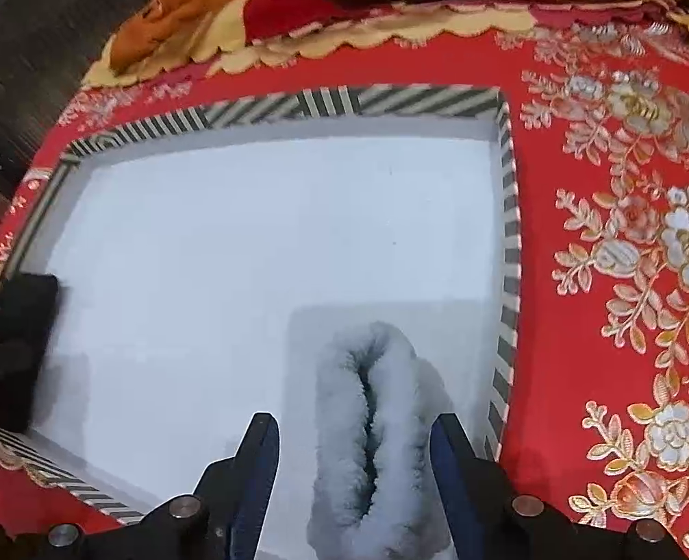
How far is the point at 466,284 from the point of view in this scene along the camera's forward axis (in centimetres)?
18.0

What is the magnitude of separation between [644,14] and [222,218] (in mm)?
389

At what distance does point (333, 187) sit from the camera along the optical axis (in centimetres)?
22.5

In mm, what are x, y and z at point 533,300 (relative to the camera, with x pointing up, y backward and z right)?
(-8, -173, 83)

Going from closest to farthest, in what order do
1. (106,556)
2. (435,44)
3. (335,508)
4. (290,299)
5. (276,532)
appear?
1. (106,556)
2. (335,508)
3. (276,532)
4. (290,299)
5. (435,44)

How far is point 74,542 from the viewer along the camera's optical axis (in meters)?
0.057

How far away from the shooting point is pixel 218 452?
17.3cm

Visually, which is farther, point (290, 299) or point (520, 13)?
point (520, 13)

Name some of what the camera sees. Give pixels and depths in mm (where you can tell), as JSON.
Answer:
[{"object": "red cloth", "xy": [687, 312], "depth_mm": 148}, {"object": "grey-white fuzzy band", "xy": [372, 449]}]

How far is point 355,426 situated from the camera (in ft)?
0.401

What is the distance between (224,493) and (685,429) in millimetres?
177

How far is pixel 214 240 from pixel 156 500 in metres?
0.143

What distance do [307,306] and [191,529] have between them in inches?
5.29

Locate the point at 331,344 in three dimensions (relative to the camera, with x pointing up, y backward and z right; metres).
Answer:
(-0.021, -0.139, -0.004)

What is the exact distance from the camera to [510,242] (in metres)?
0.154

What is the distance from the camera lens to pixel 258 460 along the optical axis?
3.70 inches

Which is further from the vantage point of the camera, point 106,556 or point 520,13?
point 520,13

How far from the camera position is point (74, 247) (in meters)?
0.274
